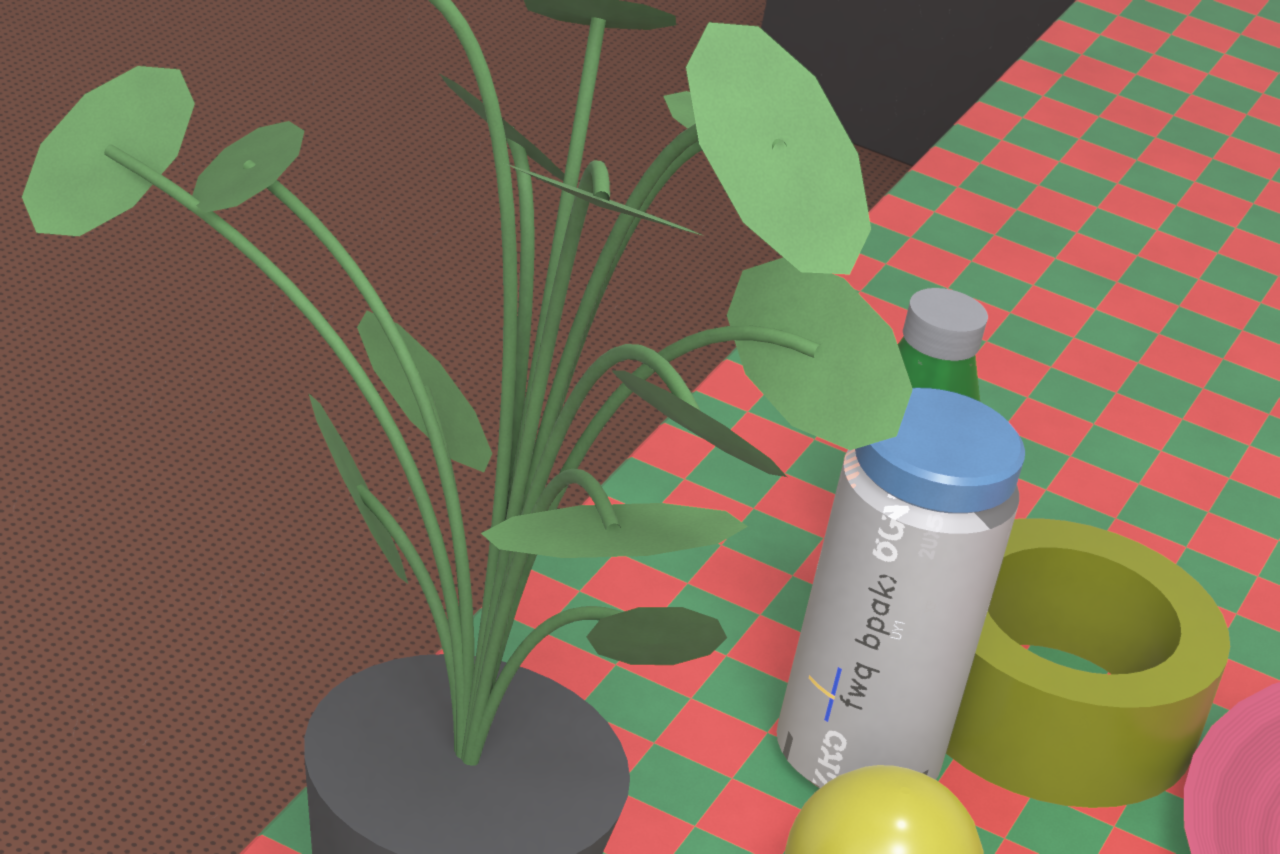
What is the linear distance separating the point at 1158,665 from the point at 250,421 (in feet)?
5.00

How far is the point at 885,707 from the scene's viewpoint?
1053mm

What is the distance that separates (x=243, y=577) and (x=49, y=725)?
23.6cm

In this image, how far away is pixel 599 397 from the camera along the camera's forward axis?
8.701 ft

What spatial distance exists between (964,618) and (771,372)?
0.875 ft

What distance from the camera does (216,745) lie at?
2189 mm

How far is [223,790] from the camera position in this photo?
215.0 centimetres

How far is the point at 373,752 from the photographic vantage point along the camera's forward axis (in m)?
0.92

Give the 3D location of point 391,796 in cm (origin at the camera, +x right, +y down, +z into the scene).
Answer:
(-7.5, 11.1, 90.9)

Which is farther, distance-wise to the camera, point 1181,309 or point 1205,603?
point 1181,309

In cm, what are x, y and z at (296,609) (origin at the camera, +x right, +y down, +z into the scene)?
(-26.6, 14.1, 233.4)

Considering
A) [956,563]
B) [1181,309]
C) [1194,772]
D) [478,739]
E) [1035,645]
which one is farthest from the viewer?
[1181,309]

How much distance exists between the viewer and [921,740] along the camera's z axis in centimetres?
106.7

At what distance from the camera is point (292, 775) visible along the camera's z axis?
2176mm

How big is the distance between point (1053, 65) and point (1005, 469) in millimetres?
646

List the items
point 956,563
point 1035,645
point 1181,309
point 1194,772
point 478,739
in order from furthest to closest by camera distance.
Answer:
point 1181,309 → point 1035,645 → point 1194,772 → point 956,563 → point 478,739

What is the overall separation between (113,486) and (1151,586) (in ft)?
4.66

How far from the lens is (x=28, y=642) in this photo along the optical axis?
2.25m

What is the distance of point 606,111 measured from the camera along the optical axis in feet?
10.15

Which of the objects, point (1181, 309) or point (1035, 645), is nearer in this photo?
point (1035, 645)

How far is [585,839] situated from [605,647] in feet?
0.24

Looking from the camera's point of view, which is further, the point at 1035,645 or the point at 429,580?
the point at 1035,645

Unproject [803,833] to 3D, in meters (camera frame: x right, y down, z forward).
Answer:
(0.054, 0.134, 0.995)
